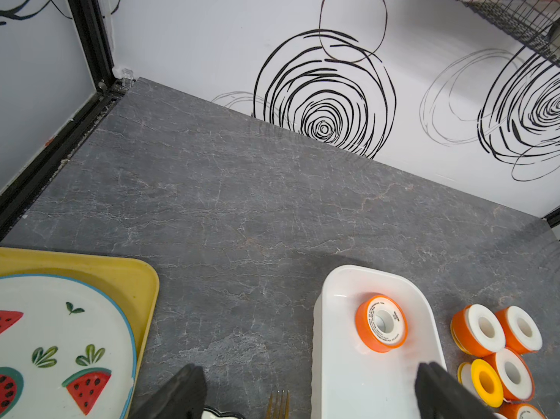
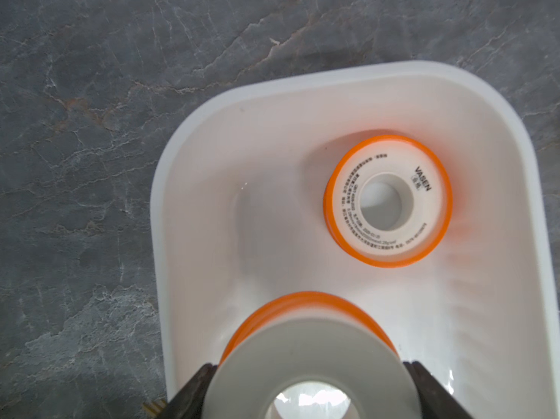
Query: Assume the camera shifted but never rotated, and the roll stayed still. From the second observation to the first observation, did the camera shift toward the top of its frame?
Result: yes
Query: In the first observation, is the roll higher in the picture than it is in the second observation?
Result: no
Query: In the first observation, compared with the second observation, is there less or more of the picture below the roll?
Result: less
